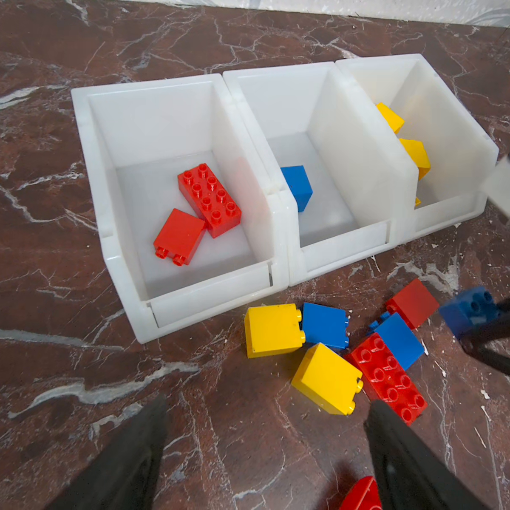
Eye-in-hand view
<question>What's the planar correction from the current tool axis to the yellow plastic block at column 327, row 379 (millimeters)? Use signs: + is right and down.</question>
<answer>[47, 86]</answer>
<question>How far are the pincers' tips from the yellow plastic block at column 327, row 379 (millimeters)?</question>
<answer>132</answer>
